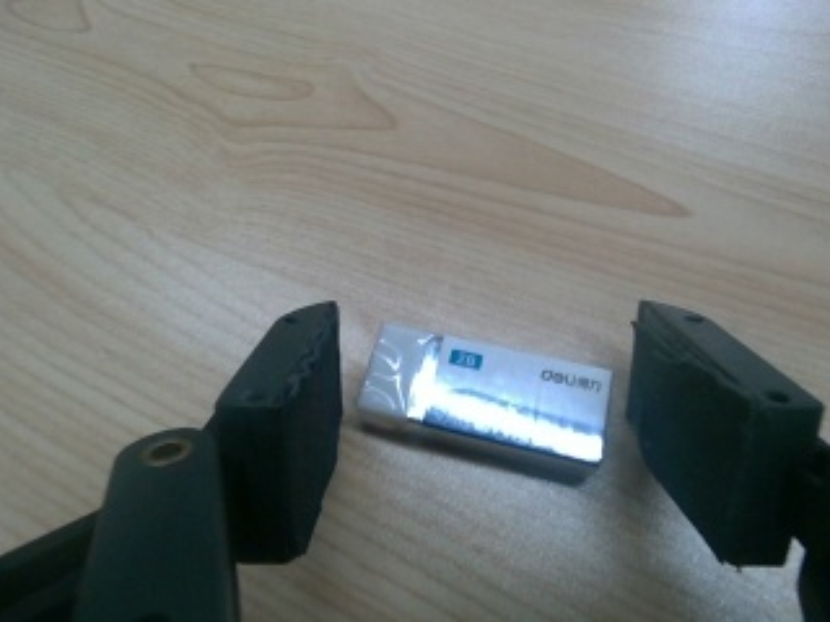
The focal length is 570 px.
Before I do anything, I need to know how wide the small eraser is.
Around 1.8 centimeters, I'd say.
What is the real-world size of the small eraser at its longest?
It's about 4.3 centimeters long.
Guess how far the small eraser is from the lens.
That's 9.8 centimeters.
